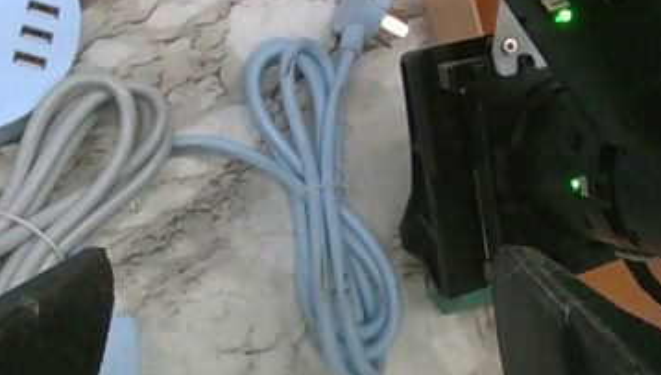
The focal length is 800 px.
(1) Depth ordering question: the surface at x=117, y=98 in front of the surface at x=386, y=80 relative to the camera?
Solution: Yes.
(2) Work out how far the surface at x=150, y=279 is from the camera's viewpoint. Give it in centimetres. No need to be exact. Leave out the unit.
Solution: 36
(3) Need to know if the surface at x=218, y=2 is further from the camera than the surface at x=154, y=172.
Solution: Yes.
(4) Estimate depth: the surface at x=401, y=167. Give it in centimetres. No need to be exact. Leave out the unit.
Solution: 43
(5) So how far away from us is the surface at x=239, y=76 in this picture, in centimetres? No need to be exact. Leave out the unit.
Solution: 40
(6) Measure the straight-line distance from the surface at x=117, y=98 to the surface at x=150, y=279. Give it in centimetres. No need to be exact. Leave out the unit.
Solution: 8
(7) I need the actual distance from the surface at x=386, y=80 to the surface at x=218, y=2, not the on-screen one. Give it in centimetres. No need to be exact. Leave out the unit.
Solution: 10
